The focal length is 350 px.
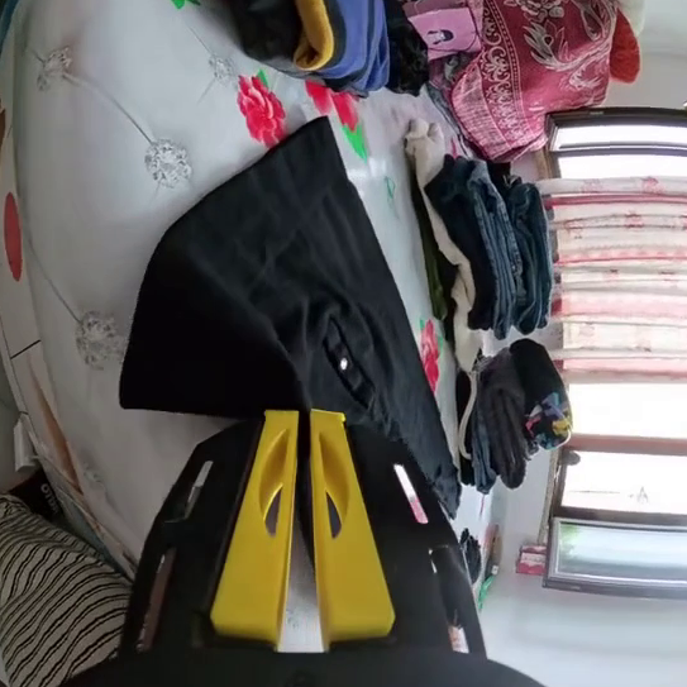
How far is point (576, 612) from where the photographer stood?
74.26 inches

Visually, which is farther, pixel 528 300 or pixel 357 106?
pixel 528 300

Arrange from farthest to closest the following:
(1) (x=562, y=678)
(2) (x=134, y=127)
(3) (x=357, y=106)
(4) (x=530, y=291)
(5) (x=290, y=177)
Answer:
(1) (x=562, y=678), (4) (x=530, y=291), (3) (x=357, y=106), (5) (x=290, y=177), (2) (x=134, y=127)

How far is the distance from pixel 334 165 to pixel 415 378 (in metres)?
0.387

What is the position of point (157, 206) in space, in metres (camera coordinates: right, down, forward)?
(-0.121, -0.096, 0.212)

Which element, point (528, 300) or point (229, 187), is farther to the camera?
point (528, 300)

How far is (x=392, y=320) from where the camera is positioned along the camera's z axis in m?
0.558

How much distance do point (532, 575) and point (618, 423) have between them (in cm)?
142.6

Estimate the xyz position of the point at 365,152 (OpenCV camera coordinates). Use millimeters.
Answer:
(38, -306, 535)

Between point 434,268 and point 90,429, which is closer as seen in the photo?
point 90,429

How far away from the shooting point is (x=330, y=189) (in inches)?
16.27

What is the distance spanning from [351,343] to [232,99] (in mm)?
284

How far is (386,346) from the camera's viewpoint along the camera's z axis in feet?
1.706

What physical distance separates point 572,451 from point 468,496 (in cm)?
170.9

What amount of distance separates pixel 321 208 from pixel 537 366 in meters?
0.852

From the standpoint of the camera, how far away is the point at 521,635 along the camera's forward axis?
1879 mm

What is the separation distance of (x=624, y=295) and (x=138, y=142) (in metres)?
2.187

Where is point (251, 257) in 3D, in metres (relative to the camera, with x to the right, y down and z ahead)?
(-0.074, -0.072, 0.284)

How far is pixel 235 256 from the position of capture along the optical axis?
267mm

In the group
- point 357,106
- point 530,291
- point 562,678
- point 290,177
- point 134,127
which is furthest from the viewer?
point 562,678

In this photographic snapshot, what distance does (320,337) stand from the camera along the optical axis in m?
0.363

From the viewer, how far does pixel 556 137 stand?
1615mm

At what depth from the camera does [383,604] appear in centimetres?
5.8
